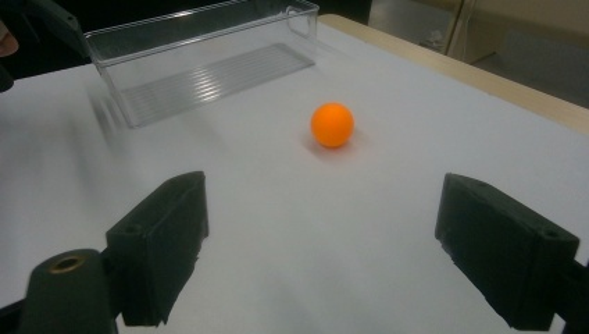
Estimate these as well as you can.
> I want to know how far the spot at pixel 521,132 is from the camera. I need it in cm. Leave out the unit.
30.3
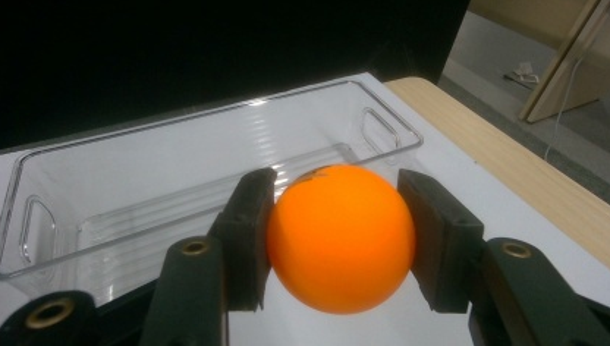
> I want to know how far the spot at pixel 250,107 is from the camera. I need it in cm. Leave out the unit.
25.8
